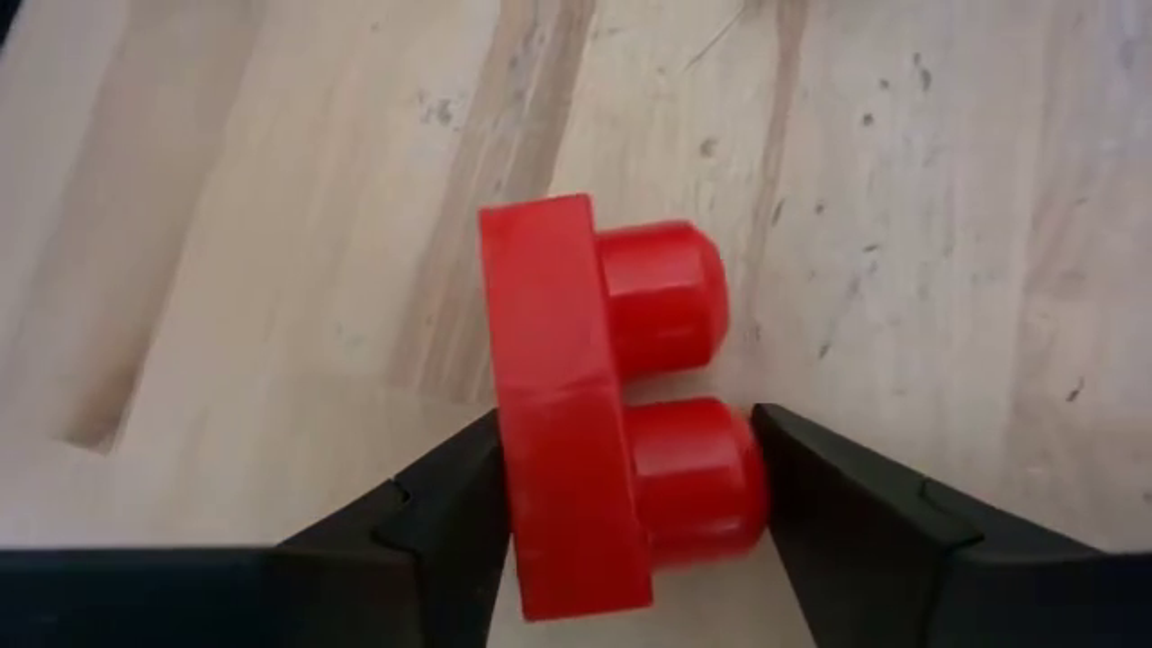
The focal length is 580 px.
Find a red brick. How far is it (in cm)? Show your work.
Pixel: (603, 405)
Edges: (604, 231), (651, 596)
Size in pixels = √((651 − 604)² + (596 − 231)²) = 368 px
Actual size ≈ 5.6 cm
Distance = focal length × actual size ÷ size in pixels = 580 × 5.6 ÷ 368 = 8.8 cm
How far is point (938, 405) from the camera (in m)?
0.104
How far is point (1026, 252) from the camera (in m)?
0.106
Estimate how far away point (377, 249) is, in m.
0.131
